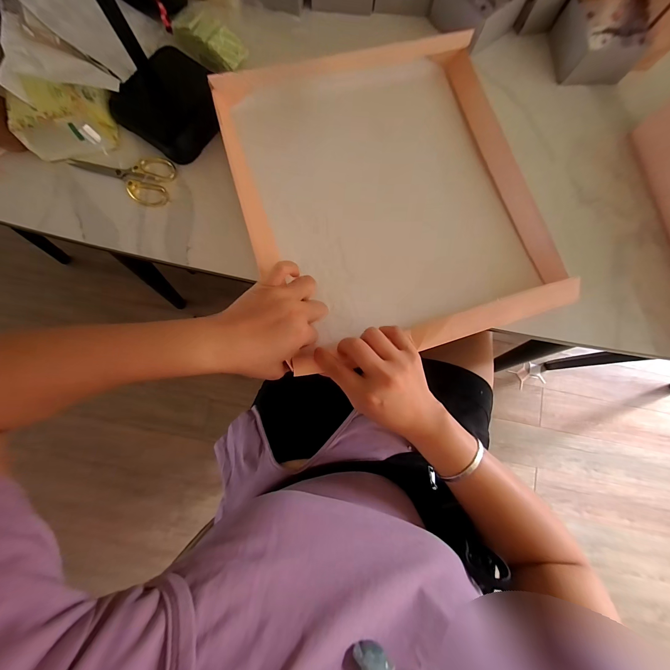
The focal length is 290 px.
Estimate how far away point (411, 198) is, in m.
0.31
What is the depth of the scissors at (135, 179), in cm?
36.2
